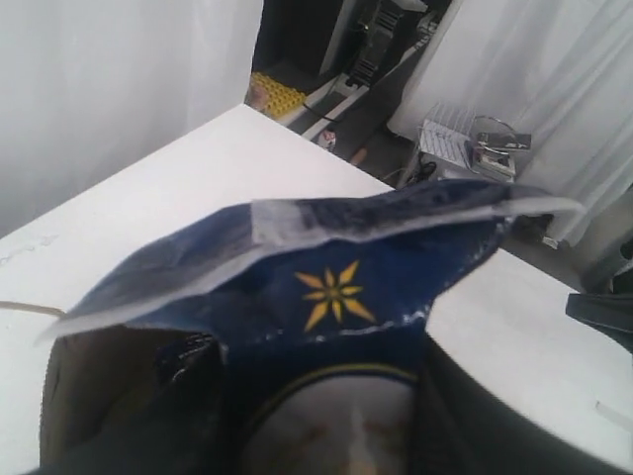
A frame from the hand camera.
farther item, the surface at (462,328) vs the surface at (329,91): the surface at (329,91)
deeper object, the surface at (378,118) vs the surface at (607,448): the surface at (378,118)
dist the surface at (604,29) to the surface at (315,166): 1.56 meters
